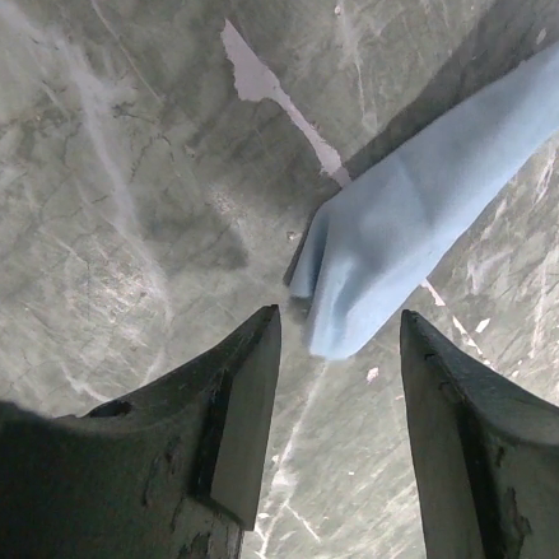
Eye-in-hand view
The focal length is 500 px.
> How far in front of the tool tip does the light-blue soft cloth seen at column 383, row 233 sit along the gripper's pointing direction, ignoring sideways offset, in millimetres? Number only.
26
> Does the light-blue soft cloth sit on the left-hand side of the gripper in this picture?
No.
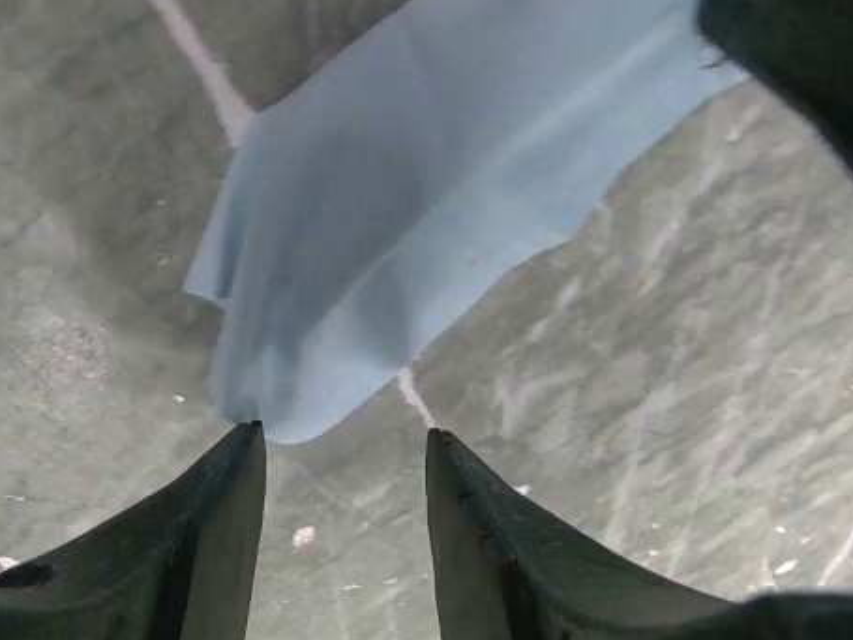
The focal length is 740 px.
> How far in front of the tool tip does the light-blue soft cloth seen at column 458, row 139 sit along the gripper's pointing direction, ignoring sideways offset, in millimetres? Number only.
29
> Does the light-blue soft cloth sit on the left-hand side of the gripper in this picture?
No.
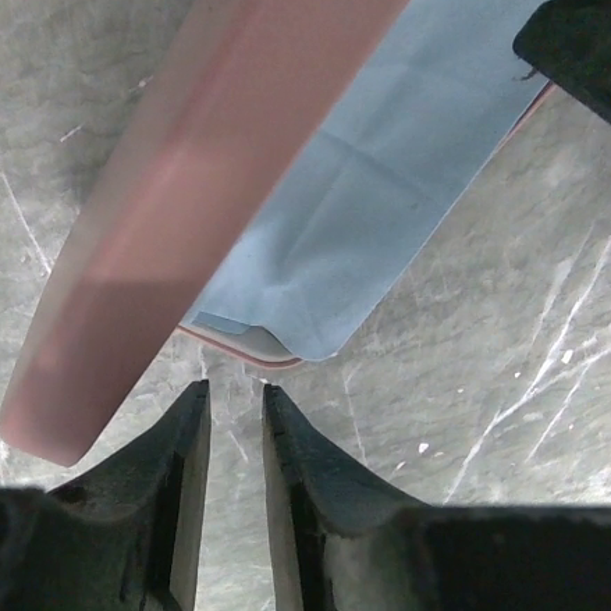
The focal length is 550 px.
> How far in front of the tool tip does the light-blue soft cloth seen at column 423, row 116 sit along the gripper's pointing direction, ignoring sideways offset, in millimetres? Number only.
60
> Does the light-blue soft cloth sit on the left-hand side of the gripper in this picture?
No.
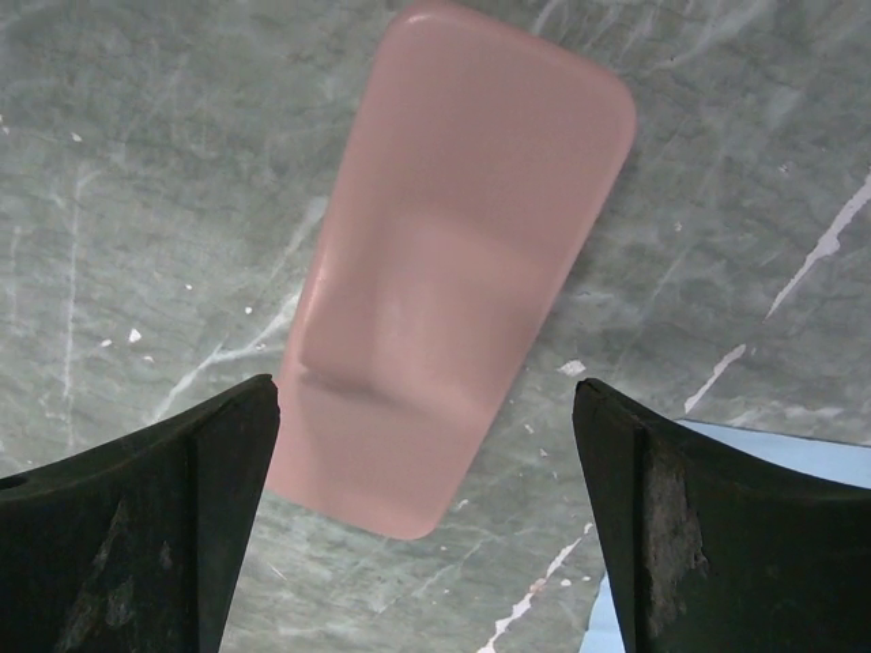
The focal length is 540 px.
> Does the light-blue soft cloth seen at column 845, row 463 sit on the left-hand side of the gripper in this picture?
No.
